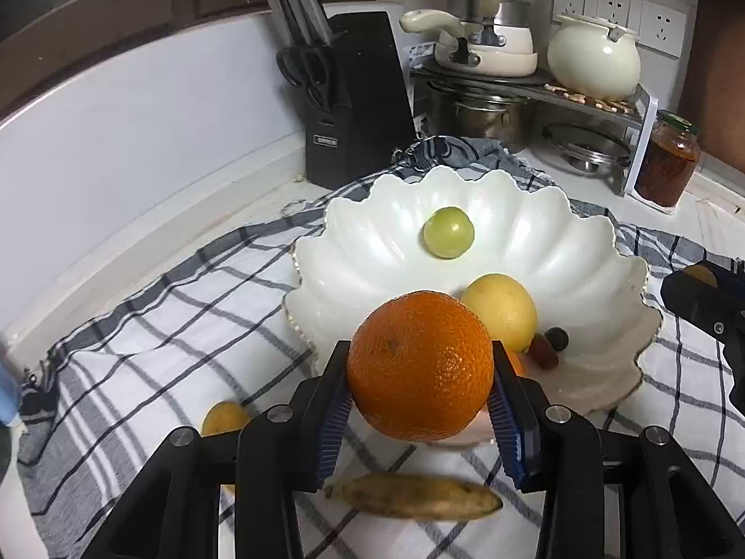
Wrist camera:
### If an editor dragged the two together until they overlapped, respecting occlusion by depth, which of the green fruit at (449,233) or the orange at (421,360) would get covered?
The green fruit.

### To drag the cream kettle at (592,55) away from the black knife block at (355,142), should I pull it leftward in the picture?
No.

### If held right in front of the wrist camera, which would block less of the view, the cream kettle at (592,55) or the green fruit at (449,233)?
The green fruit.

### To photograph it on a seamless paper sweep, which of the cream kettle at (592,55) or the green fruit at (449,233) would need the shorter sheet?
The green fruit.

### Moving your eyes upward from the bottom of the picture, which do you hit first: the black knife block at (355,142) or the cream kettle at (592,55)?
The black knife block.

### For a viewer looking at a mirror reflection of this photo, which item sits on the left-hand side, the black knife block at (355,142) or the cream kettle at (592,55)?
The cream kettle.

